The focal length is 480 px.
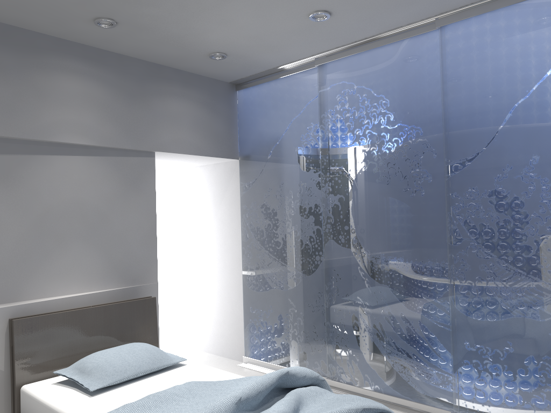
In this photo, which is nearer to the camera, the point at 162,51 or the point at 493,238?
the point at 493,238

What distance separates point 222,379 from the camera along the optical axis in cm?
295

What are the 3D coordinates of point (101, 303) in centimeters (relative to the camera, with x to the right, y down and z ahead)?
(-130, 72, 357)

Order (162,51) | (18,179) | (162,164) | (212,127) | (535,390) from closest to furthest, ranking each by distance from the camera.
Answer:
(535,390), (18,179), (162,51), (212,127), (162,164)

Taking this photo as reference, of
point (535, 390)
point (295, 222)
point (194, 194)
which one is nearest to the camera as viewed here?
point (535, 390)

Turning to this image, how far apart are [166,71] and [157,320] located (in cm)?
212

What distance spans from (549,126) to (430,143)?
0.74 meters

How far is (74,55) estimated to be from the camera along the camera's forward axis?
3.50 m

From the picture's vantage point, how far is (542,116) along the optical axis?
9.24ft

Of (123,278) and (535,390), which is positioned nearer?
(535,390)

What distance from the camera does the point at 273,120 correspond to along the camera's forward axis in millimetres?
4379

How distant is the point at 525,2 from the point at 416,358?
95.4 inches

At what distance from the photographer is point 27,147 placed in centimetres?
329

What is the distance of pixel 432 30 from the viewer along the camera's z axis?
3303 mm

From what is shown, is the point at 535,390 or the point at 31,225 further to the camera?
the point at 31,225

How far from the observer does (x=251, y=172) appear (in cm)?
458

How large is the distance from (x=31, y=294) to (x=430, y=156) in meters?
2.91

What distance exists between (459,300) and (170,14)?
2.66m

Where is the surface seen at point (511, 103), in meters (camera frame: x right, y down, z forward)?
(1.45, -0.63, 2.93)

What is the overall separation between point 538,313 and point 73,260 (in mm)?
3120

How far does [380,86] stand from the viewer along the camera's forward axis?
3.59 metres

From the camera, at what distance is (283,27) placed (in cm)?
336

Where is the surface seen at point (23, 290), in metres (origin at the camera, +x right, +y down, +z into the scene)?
(-1.71, 0.57, 3.23)
